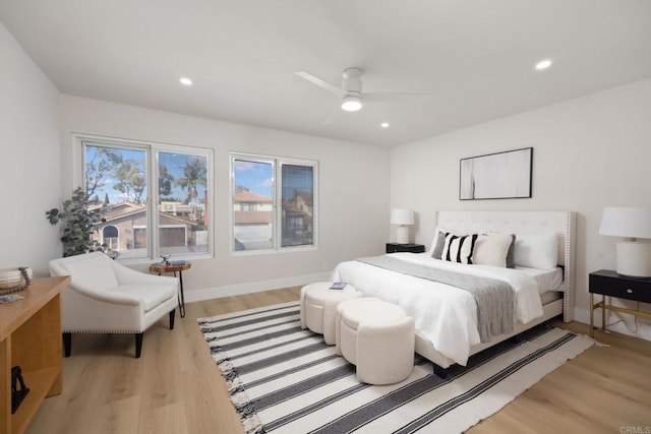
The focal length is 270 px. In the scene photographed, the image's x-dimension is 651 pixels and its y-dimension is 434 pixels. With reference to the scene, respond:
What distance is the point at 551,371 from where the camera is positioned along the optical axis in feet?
6.88

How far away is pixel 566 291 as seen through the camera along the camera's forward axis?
2.98 metres

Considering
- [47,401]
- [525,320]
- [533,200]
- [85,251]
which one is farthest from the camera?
[533,200]

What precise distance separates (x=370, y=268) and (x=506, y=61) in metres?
2.25

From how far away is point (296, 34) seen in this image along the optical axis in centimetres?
194

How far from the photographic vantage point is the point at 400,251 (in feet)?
15.1

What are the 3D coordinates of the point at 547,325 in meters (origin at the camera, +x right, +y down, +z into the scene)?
(2.42, 1.18, 2.92)

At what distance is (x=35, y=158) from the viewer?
7.83ft

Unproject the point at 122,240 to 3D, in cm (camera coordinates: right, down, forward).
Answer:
(-258, 30, 341)

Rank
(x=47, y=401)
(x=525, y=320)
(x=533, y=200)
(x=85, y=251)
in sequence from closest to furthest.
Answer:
1. (x=47, y=401)
2. (x=525, y=320)
3. (x=85, y=251)
4. (x=533, y=200)

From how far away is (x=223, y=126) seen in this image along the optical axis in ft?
12.6

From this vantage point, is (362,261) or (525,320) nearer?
(525,320)

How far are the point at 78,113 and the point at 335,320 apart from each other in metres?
3.63

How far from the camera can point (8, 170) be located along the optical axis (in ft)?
6.57

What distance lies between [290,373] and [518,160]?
3649mm

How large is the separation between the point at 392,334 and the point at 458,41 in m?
2.20

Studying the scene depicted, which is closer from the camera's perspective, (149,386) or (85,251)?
(149,386)

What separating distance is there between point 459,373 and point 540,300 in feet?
4.33

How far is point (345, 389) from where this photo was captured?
74.4 inches

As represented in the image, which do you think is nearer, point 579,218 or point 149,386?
point 149,386

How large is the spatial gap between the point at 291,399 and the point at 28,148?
296 centimetres

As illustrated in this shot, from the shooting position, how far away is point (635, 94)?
2623mm

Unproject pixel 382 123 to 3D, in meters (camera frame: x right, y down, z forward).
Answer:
(0.83, -1.36, 3.90)
